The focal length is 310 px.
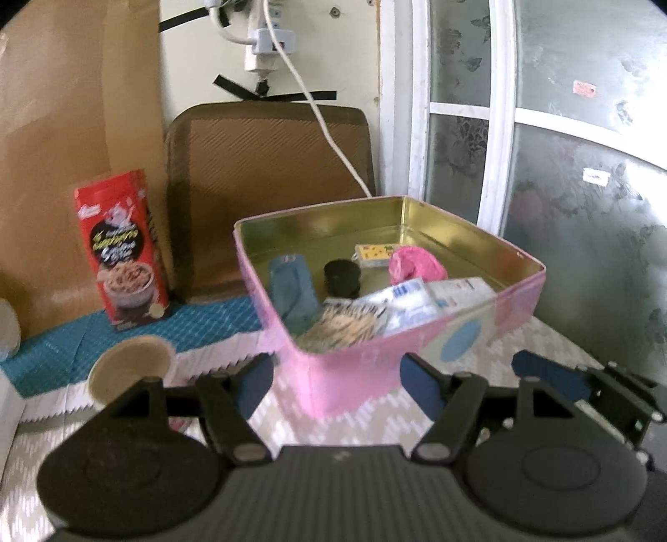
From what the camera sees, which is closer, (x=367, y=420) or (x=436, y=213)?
(x=367, y=420)

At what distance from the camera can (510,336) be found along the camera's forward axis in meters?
0.306

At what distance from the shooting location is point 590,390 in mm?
120

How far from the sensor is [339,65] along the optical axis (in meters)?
0.461

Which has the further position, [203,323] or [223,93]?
[223,93]

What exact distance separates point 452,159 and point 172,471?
0.580m

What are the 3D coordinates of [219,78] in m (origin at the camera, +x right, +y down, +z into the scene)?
(-0.187, -0.317, 0.370)

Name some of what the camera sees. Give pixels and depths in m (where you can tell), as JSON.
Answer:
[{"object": "teal mat", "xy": [62, 350]}, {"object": "paper cup", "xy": [132, 367], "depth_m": 0.199}, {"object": "tabletop", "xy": [291, 420], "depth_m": 0.227}, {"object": "red box", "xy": [126, 250], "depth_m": 0.295}, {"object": "pink tin", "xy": [354, 375], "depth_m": 0.213}]

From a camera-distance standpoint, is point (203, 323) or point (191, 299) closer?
point (203, 323)

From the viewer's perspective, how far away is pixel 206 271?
0.455m

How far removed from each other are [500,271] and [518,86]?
0.273 metres

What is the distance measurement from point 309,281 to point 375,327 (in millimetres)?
120

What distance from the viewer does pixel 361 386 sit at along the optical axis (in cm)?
22.4

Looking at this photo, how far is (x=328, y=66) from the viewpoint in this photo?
0.452m

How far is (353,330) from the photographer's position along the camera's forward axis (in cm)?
26.5

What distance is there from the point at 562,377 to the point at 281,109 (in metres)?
0.492

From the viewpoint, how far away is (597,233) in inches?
11.75

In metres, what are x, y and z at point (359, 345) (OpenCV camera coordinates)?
(0.012, 0.040, 0.204)
